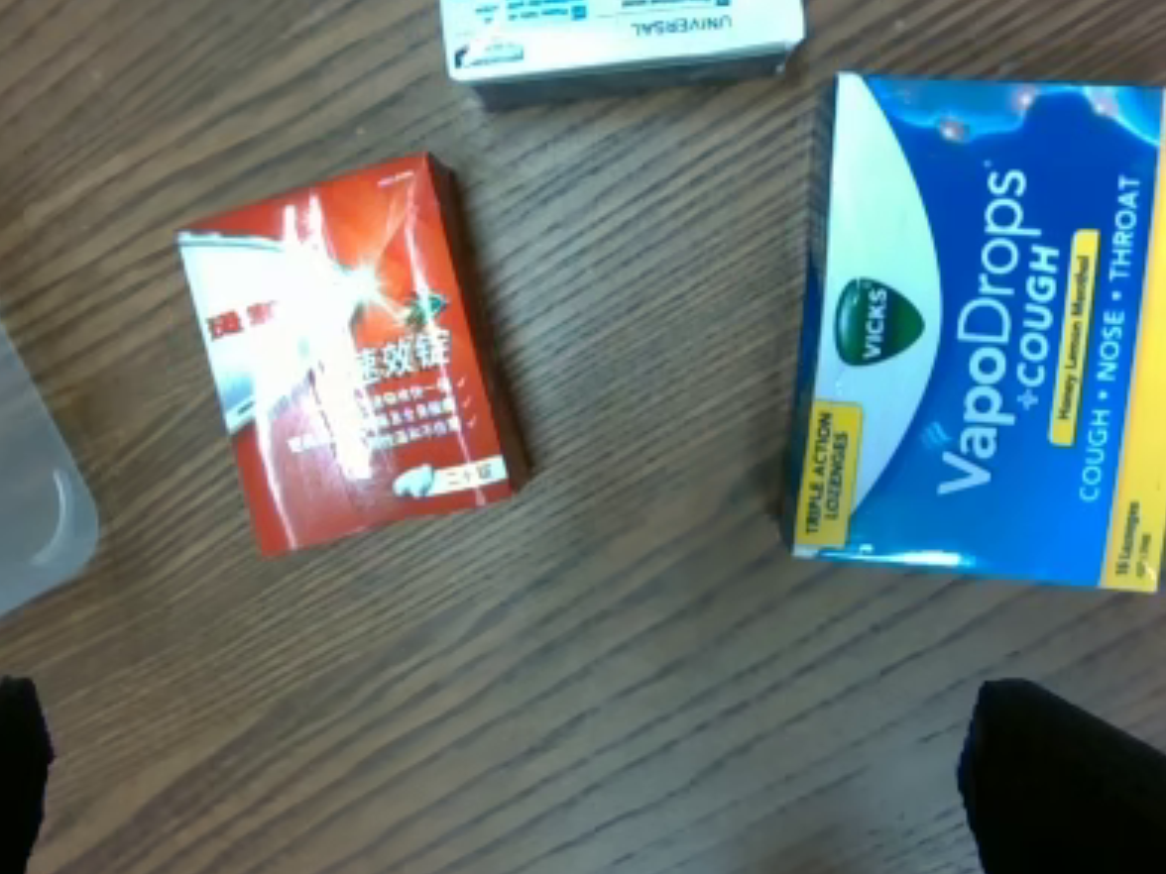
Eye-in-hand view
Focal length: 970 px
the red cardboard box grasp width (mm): 69
